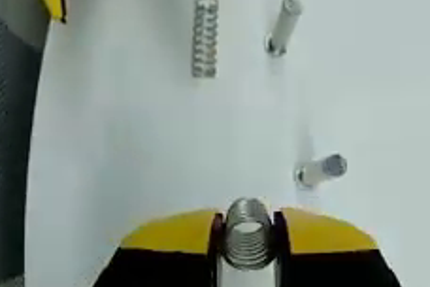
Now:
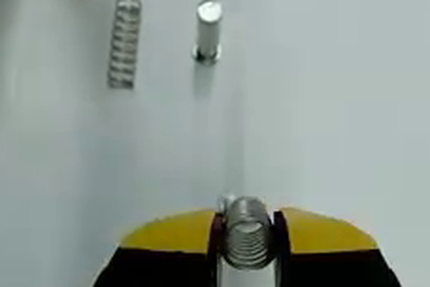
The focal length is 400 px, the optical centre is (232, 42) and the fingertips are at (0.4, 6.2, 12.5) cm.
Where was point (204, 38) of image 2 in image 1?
[276, 32]
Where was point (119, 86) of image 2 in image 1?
[203, 75]
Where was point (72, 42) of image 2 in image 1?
[156, 37]
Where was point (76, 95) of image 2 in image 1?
[163, 84]
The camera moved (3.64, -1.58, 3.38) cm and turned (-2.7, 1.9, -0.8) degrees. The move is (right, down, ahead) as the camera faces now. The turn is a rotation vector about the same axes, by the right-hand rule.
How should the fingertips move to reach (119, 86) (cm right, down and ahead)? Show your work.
Same point in image 1: (203, 75)
Lens distortion: small
Corrected for the turn = (203, 75) rotated by (2.7, -1.9, 0.8) degrees = (189, 56)
Shift in x = 189 - 119 = 70 px
Pixels from centre = 189 - 232 = -43 px
Depth = (focal length · move right - pixels from centre · move ahead) / shift = (400 · 3.64 - (-43) · 3.38) / 70 = (1456 - (-145.34)) / 70 = 1601.34 / 70 = 22.9 cm
Right of the camera ≈ -6.6 cm
Down from the camera ≈ 2.6 cm
From the fingertips = (right, down, depth) - fingertips = (-6.6, 2.6, 22.9) - (0.4, 6.2, 12.5) = (-7.0, -3.6, 10.4) cm
Is that point where the fingertips would close? no
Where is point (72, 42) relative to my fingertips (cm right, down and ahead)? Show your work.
Same point in image 1: (156, 37)
Lens distortion: too large to triangulate
Depth by eye ≈ 23.1 cm
Right of the camera ≈ -9.7 cm
Down from the camera ≈ 0.0 cm
From the fingertips = (right, down, depth) - fingertips = (-9.7, 0.0, 23.1) - (0.4, 6.2, 12.5) = (-10.1, -6.2, 10.6) cm
Is that point where the fingertips would close? no
